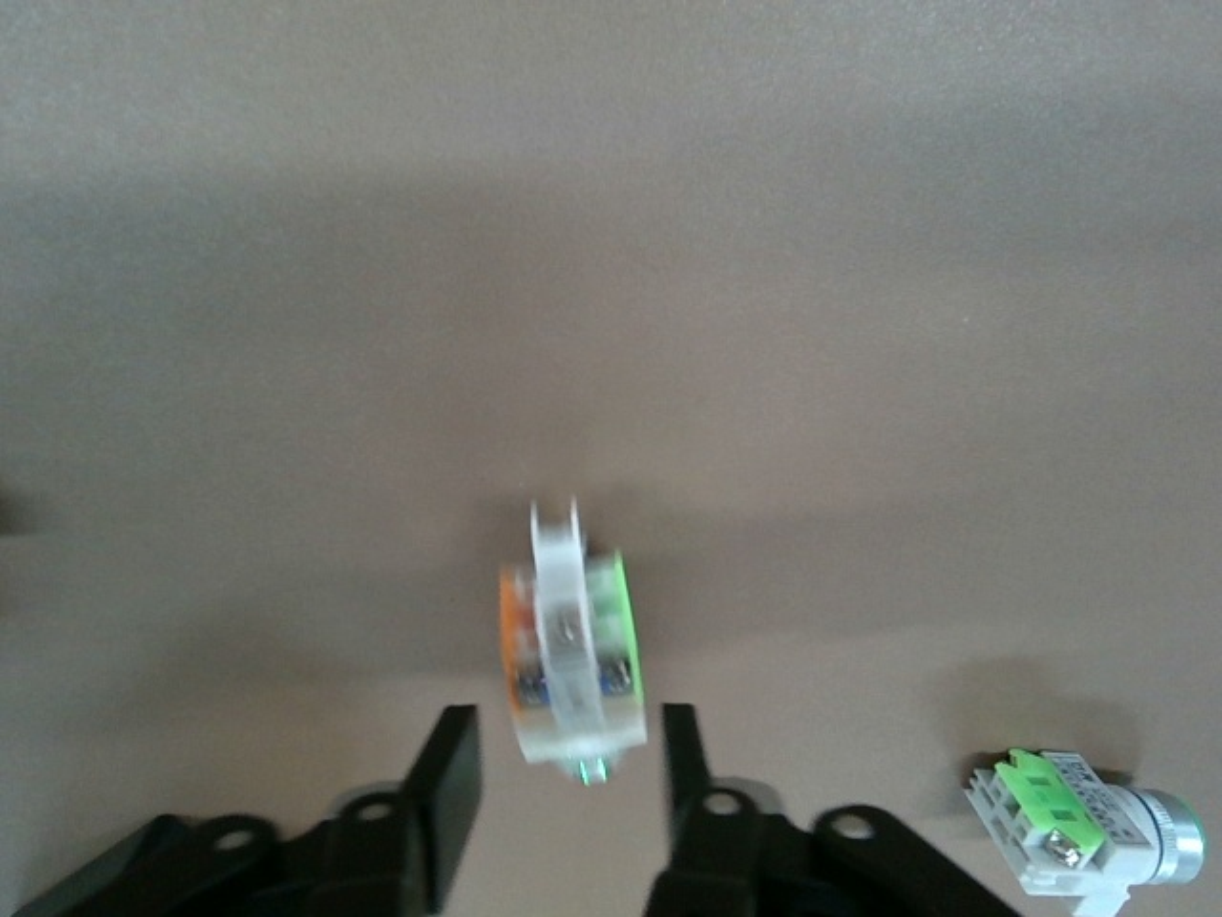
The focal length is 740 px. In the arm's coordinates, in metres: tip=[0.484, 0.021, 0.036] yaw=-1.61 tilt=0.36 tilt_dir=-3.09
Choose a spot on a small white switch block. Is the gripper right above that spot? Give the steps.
Small white switch block: at (566, 660)
Spot straight below the gripper: (570, 733)
Offset right in the picture ≈ -0.001 m
Offset up in the picture ≈ 0.019 m
Picture right, in the arm's axes = (cos(yaw), sin(yaw)) = (cos(-1.61), sin(-1.61)) = (-0.039, -0.999)
Picture up, in the arm's axes = (-sin(yaw), cos(yaw)) = (0.999, -0.039)
Move = offset right * picture right + offset up * picture up = -0.001 * (-0.039, -0.999) + 0.019 * (0.999, -0.039) = (0.019, 0.000) m
New position = tip + move = (0.484, 0.021) + (0.019, 0.000) = (0.503, 0.021) m
Distance to move = sqrt(0.019^2 + 0.000^2) = 0.019 m
Lined up (within 0.02 m)? 0.019 < 0.02, so yes
